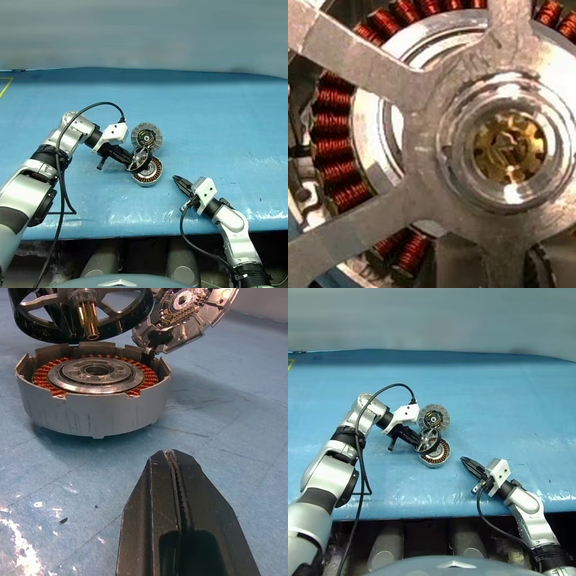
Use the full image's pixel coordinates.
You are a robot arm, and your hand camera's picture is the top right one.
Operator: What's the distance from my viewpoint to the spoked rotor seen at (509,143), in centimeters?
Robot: Somewhere near 8.3 cm.
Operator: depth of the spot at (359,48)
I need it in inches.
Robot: The spot at (359,48) sits about 3.3 in away.
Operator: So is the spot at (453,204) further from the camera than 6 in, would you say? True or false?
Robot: false
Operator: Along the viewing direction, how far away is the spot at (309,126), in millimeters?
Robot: 126 mm from the camera.
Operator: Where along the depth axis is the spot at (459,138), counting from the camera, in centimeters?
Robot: Close to 8.3 cm.
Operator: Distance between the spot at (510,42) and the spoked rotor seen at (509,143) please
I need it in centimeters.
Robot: Around 1.4 cm, point to point.
